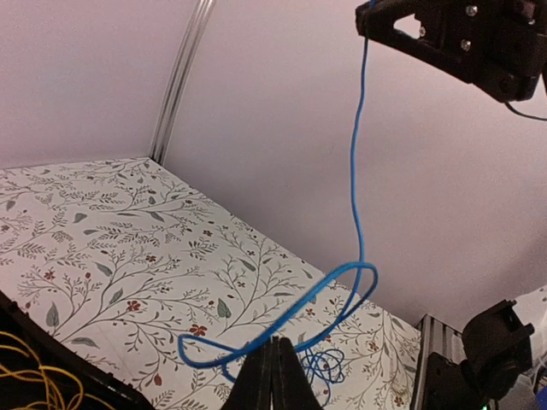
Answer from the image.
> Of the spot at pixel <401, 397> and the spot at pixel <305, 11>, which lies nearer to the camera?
The spot at pixel <401, 397>.
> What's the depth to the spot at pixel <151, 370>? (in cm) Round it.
22 centimeters.
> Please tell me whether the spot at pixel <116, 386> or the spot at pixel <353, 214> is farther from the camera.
The spot at pixel <353, 214>.
